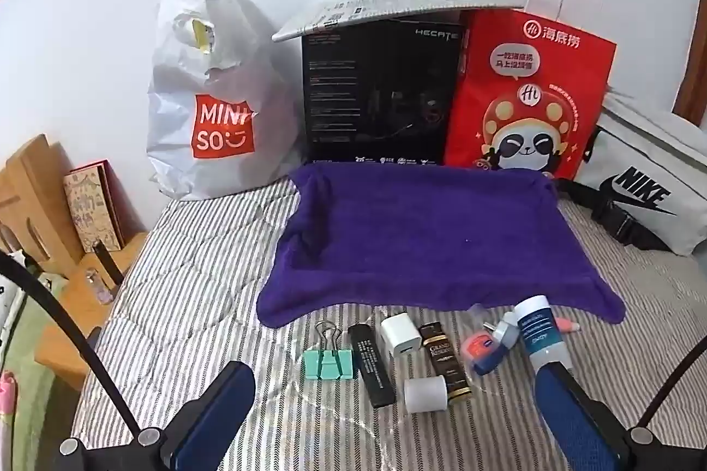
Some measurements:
To get to the purple towel located at (439, 237), what vertical direction in the photo does the white charger located at (400, 331) need to move in?
up
Would the white charger located at (400, 331) be narrow enough to fit between fingers spread 40 millimetres apart?
yes
